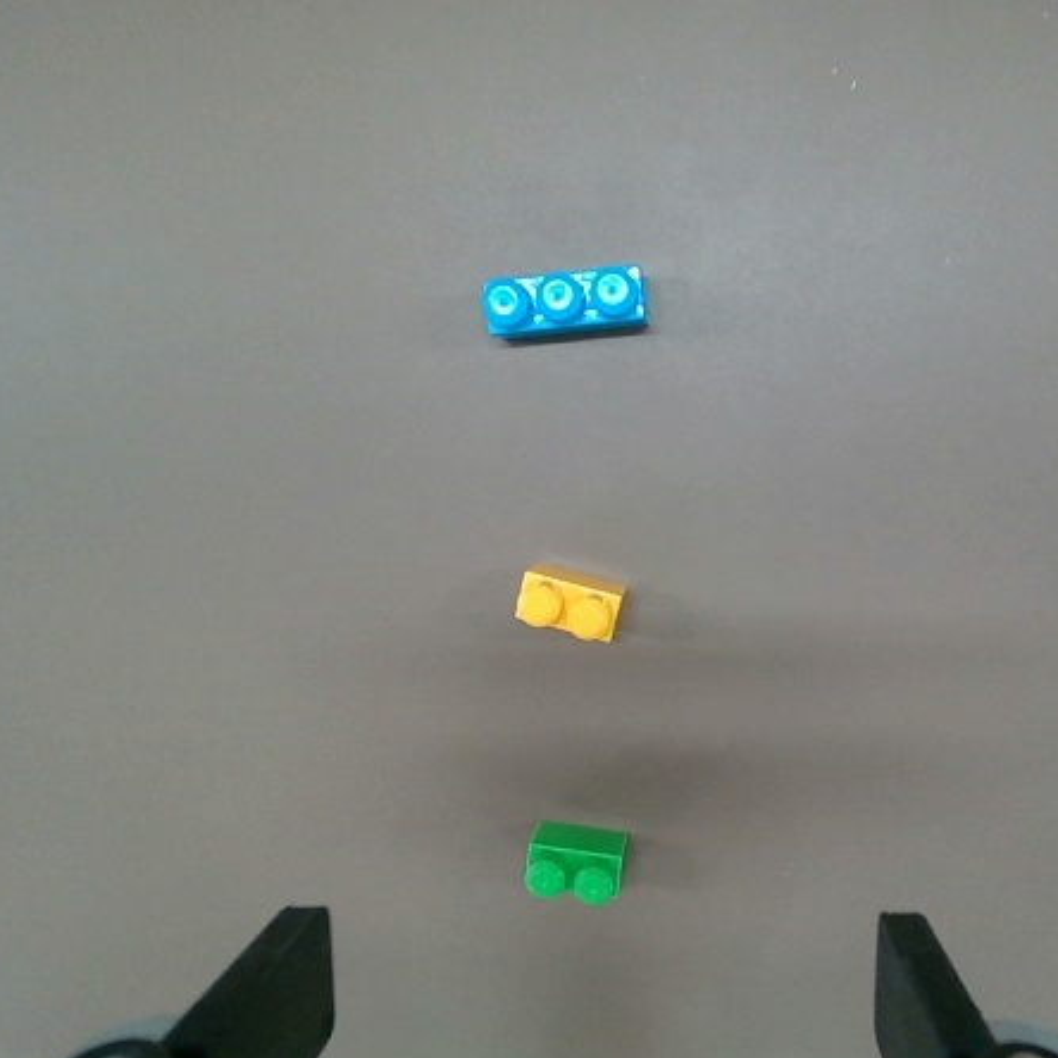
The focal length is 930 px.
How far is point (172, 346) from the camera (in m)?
0.594
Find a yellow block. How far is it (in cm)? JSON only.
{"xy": [568, 601], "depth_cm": 57.2}
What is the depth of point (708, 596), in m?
0.610
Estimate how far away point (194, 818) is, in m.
0.654
